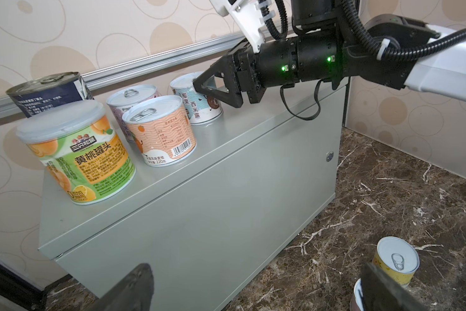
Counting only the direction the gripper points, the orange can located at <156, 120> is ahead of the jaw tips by 0.177 metres.
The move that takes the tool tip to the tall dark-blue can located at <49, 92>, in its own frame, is 0.236 metres left, 0.039 metres up and 0.188 metres forward.
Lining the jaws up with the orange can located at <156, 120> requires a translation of 0.115 metres left and 0.009 metres up.
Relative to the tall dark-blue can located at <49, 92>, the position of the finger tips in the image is lower.
